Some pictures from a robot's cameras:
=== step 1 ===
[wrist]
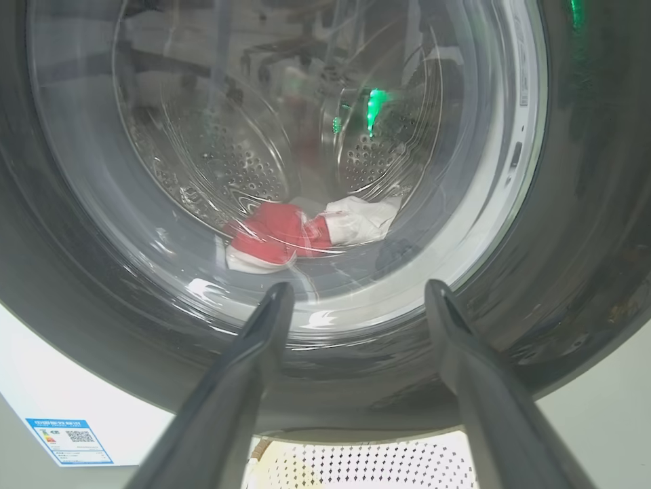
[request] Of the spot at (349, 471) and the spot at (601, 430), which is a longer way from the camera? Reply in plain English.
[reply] It would be the spot at (601, 430).
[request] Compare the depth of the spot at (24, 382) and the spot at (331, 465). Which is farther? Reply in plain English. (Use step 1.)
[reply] It's the spot at (331, 465).
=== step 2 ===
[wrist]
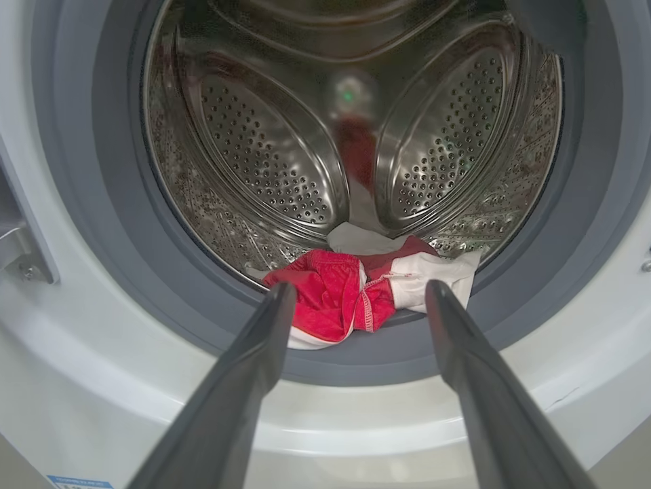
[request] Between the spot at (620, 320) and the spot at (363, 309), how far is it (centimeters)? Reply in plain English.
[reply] It's about 19.9cm.
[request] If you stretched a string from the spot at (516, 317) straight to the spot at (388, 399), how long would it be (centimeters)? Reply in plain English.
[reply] roughly 13.2cm
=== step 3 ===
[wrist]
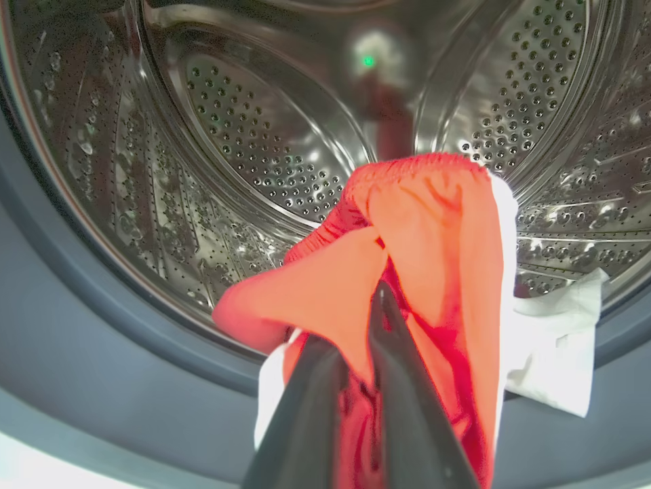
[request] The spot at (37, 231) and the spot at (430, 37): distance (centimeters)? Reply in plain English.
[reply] Somewhere around 35.1cm.
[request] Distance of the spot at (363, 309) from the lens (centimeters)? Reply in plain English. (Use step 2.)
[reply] Around 28.9cm.
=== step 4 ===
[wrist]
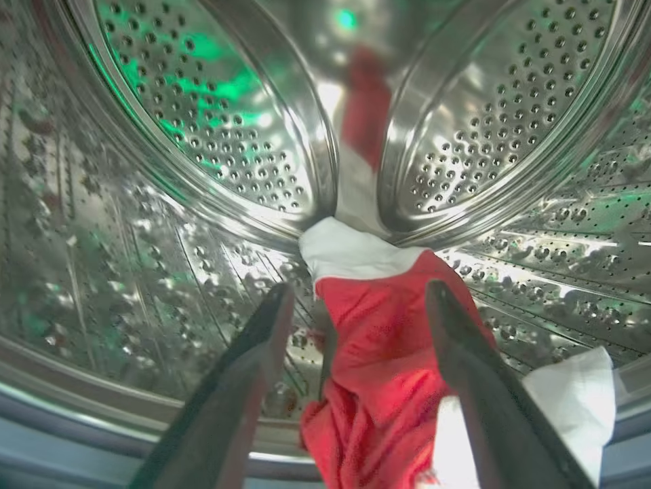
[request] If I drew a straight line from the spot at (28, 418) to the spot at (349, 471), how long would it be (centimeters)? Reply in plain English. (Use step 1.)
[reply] The distance is about 39.1cm.
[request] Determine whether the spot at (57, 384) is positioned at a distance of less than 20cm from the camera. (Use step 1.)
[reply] No.
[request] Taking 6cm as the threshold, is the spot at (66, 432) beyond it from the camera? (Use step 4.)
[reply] Yes.
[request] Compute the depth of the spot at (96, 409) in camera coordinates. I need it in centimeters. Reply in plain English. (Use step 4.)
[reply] Approximately 15.3cm.
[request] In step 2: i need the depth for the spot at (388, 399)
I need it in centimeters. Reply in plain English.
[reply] Approximately 28.7cm.
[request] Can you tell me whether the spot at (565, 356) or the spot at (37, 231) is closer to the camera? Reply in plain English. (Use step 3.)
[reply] Looks like the spot at (37, 231).
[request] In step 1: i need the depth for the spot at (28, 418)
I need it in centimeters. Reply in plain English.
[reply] Depth: 39.0cm.
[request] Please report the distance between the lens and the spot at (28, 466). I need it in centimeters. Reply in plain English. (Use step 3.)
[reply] It's roughly 15.2cm from the lens.
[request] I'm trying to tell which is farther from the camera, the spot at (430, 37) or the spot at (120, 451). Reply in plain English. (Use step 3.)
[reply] The spot at (430, 37) is the farther one.
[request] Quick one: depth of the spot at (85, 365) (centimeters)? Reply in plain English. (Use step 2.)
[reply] About 25.2cm from the camera.
